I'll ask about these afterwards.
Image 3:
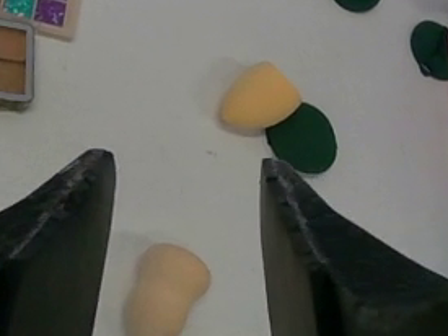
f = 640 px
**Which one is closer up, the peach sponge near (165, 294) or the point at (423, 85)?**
the peach sponge near (165, 294)

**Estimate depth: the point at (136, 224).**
37.6 centimeters

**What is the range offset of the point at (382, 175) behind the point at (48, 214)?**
36.4 centimeters

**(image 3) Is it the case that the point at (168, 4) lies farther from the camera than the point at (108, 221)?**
yes

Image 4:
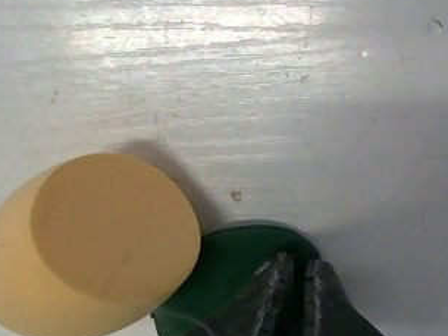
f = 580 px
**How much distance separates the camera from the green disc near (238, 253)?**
14.7 centimeters

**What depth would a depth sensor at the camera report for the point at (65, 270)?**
12.2 centimeters

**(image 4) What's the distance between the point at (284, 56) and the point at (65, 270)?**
6.8 centimeters

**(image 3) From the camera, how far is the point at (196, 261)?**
35.4 centimeters

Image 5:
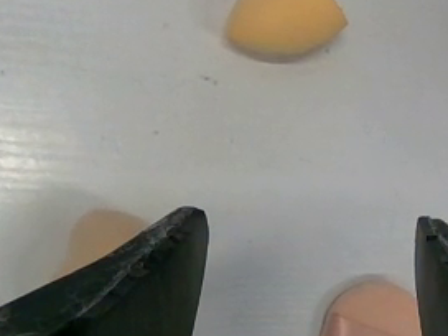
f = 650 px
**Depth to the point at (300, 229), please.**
30.5 centimeters

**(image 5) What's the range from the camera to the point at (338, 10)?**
27.7 centimeters

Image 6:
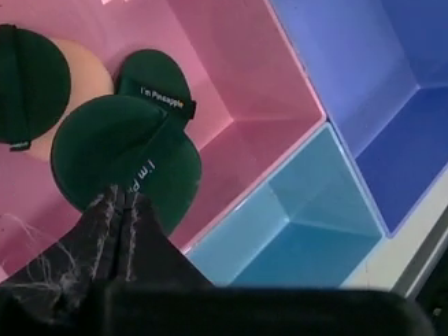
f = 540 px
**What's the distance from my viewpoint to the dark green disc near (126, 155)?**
15.5 centimeters

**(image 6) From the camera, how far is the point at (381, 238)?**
29.5 centimeters

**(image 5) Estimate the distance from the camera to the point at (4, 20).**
27.4 centimeters

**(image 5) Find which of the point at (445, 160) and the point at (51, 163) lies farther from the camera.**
the point at (445, 160)

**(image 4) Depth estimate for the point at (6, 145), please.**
16.3 centimeters

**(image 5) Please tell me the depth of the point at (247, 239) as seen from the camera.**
29.7 centimeters

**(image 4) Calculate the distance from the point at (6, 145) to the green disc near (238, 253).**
6.7 centimeters

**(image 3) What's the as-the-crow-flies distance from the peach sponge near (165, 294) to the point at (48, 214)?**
24.3 centimeters

